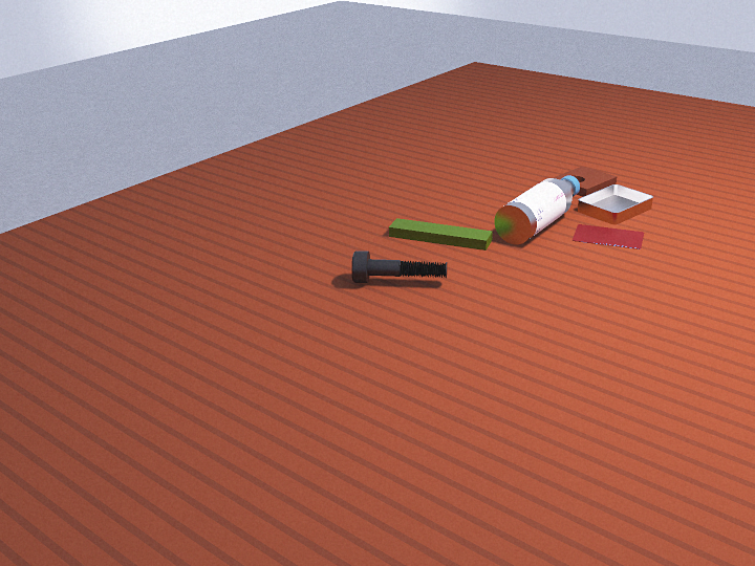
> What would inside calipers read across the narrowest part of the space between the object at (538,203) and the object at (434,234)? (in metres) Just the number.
0.006
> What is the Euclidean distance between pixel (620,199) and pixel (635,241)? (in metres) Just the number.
0.138
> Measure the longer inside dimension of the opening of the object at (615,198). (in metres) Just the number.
0.085
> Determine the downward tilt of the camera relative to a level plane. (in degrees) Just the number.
28
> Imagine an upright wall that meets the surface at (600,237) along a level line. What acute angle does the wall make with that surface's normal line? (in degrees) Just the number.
0
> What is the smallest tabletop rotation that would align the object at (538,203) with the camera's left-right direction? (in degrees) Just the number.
53
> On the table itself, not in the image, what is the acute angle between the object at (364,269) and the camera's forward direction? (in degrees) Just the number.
82
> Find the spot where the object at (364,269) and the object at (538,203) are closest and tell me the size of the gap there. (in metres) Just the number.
0.132
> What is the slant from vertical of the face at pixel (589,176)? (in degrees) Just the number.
89
